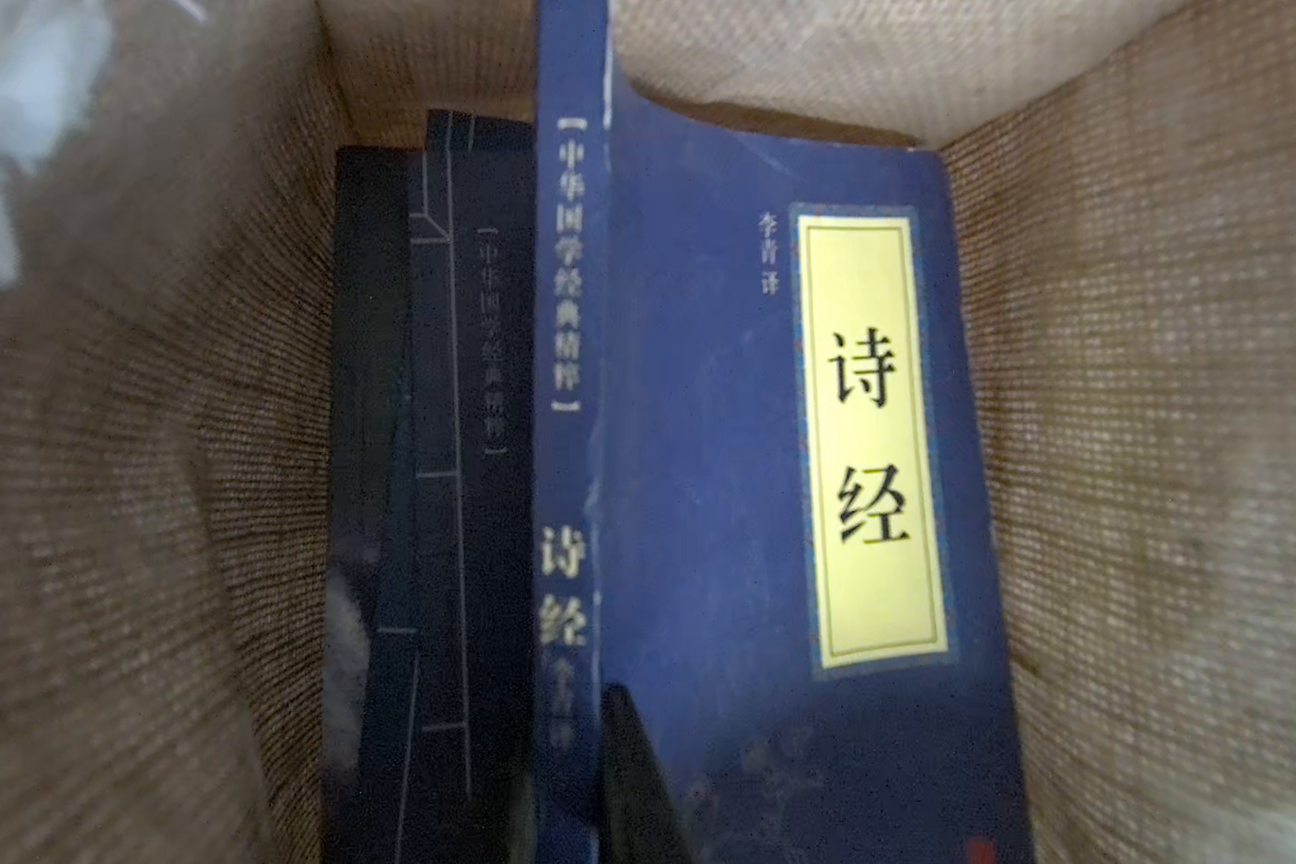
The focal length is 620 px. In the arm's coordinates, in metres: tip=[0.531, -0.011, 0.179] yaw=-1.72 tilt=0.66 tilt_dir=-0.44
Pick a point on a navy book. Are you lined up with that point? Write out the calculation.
Navy book: at (764, 554)
Where the gripper would land if it went straight down: (569, 713)
Gap right in the image ~ 0.045 m
Gap up in the image ~ 0.019 m
Image right, in the arm's axes = (cos(yaw), sin(yaw)) = (cos(-1.72), sin(-1.72)) = (-0.149, -0.989)
Image up, in the arm's axes = (-sin(yaw), cos(yaw)) = (0.989, -0.149)
Move = gap right * image right + gap up * image up = 0.045 * (-0.149, -0.989) + 0.019 * (0.989, -0.149) = (0.012, -0.047) m
Target = tip + move = (0.531, -0.011) + (0.012, -0.047) = (0.543, -0.058) m
Distance to move = sqrt(0.012**2 + (-0.047)**2) = 0.049 m
Lined up (within 0.02 m)? 0.049 >= 0.02, so no
